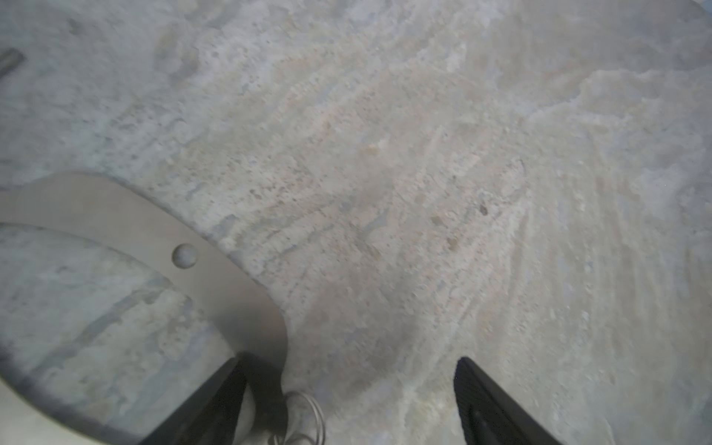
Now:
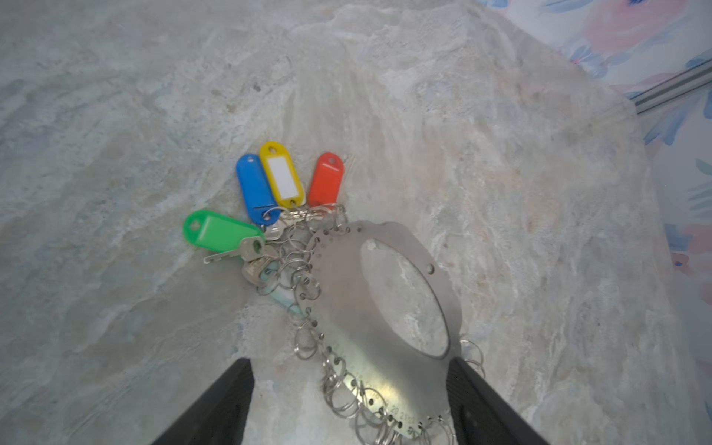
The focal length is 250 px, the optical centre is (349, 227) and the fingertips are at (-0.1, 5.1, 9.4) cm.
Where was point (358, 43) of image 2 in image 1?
[608, 130]
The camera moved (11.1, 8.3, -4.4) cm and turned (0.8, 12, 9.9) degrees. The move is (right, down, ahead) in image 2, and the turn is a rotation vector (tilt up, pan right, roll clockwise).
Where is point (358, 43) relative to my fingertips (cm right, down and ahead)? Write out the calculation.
Match in image 1: (608, 130)
Lens distortion: small
Without the rotation = (608, 130) rotated by (-0.8, -12, -9.9) degrees = (501, 117)
Shift in x = 501 − 358 = 143 px
Pixels from centre = 501 − 349 = 152 px
Depth = (focal length × move right − pixels from centre × move ahead) / shift = (250 × 11.1 − 152 × (-4.4)) / 143 = (2775 − (-668.8)) / 143 = 3443.8 / 143 = 24.1 cm
Right of the camera ≈ 0.8 cm
Down from the camera ≈ -16.7 cm
Offset = (right, down, depth) − fingertips = (0.8, -16.7, 24.1) − (-0.1, 5.1, 9.4) = (0.9, -21.8, 14.7) cm
Between the fingers? no
